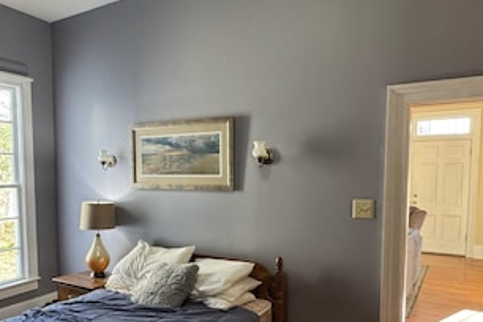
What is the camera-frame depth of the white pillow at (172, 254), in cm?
336.5
